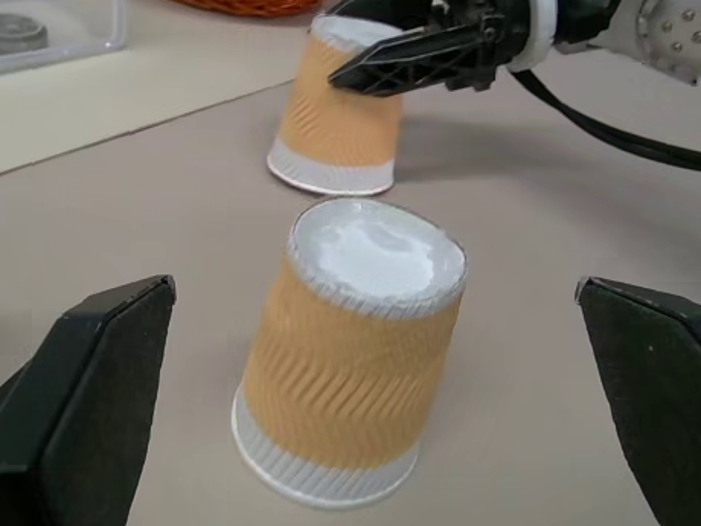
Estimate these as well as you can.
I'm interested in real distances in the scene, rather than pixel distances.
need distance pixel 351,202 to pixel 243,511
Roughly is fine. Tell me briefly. Around 11 centimetres, point to point.
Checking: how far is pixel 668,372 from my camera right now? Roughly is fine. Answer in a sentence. That's 8 centimetres.
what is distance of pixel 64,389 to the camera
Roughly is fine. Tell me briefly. About 6 centimetres from the camera.
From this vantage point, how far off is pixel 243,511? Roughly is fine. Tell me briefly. About 19 centimetres.
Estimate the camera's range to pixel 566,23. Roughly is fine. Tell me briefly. Approximately 33 centimetres.
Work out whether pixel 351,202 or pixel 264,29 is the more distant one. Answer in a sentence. It would be pixel 264,29.
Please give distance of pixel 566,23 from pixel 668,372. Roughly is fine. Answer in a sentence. It's about 29 centimetres.
